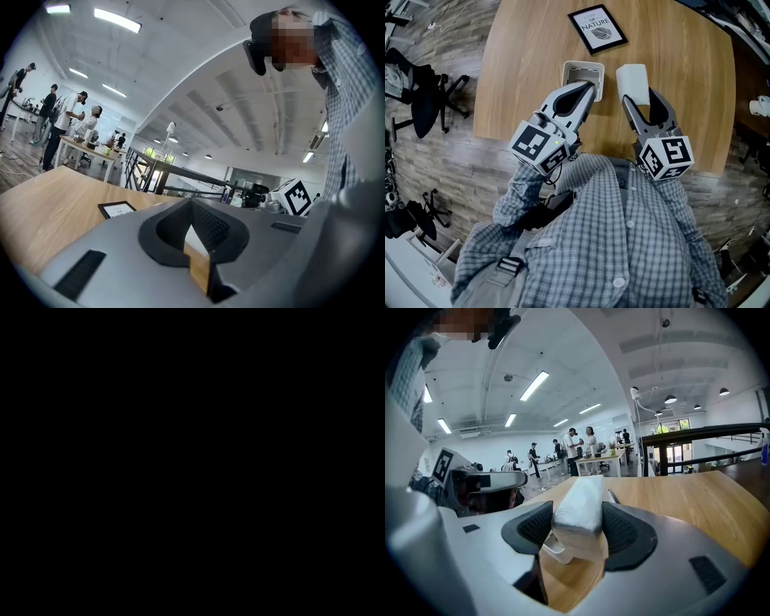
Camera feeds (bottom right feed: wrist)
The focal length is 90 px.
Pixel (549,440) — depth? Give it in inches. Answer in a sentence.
Along the camera's viewing axis, pixel (549,440) is 235 inches out.
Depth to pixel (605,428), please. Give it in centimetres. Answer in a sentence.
Pixel (605,428) lies at roughly 487 centimetres from the camera.
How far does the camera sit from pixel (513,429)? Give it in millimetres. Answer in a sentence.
Relative to the camera, pixel (513,429) sits at a depth of 4566 millimetres.
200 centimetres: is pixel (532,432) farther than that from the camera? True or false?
true
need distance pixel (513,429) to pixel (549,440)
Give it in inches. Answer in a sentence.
The real-world distance between pixel (513,429) and pixel (549,440) is approximately 94 inches.
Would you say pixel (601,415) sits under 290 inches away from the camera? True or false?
true
